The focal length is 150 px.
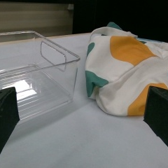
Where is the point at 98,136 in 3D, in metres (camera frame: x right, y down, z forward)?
(0.019, 0.070, 0.208)

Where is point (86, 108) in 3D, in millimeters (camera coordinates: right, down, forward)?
(3, 39, 250)

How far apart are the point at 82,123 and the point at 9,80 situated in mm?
117

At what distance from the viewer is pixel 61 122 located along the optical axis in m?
0.216

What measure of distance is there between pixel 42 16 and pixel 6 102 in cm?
162.9

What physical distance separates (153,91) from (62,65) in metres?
0.136

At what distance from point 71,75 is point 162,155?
0.157 metres

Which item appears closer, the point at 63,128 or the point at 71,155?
the point at 71,155

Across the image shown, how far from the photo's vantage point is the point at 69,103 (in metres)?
0.253

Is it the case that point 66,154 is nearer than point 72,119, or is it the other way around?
point 66,154

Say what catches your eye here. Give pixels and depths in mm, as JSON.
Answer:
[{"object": "bag", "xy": [142, 70], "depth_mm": 318}, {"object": "bin", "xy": [5, 80], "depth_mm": 162}]

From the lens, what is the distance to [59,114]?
22.9cm

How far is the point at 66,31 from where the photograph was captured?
183.7cm

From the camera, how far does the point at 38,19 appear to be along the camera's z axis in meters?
1.477

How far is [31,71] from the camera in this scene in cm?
17.9

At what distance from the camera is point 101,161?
0.586 ft

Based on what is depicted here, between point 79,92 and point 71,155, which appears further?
point 79,92

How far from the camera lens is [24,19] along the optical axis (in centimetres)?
136.8
